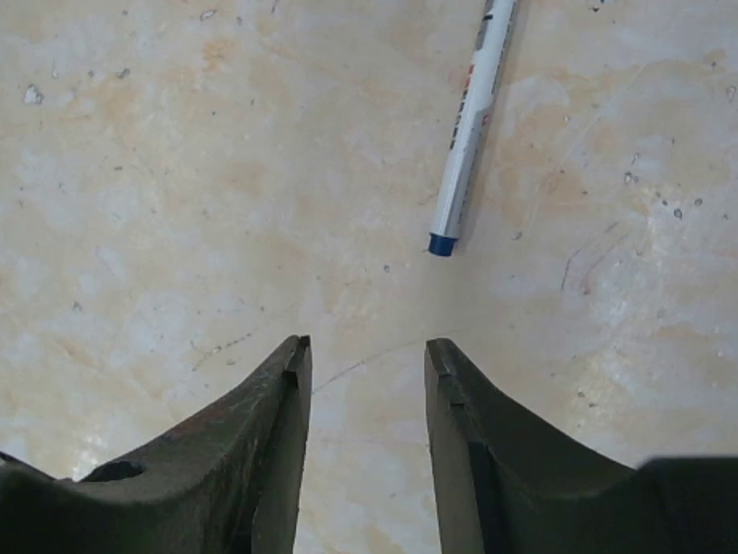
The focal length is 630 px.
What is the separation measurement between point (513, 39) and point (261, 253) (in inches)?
4.85

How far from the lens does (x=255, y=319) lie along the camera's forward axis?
0.841 feet

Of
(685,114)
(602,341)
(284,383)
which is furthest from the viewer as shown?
(602,341)

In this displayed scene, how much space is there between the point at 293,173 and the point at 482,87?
0.08 meters

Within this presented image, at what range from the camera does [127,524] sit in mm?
46

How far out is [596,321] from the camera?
0.23 m

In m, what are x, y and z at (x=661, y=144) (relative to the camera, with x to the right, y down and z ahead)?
(0.100, -0.045, 0.208)

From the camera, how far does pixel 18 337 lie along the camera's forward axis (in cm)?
28.5

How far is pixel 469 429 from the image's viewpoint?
8.9 centimetres

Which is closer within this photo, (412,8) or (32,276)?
(412,8)

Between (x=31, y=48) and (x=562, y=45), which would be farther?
(x=31, y=48)

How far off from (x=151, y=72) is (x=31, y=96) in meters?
0.06

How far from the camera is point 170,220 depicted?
256 mm

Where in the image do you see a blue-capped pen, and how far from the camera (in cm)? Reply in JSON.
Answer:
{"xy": [490, 58], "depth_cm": 20.6}

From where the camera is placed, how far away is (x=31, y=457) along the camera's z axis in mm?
297

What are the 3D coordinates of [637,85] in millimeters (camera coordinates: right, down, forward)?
(91, -65, 206)

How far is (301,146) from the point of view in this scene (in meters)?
0.24

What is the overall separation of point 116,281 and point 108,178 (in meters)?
0.04
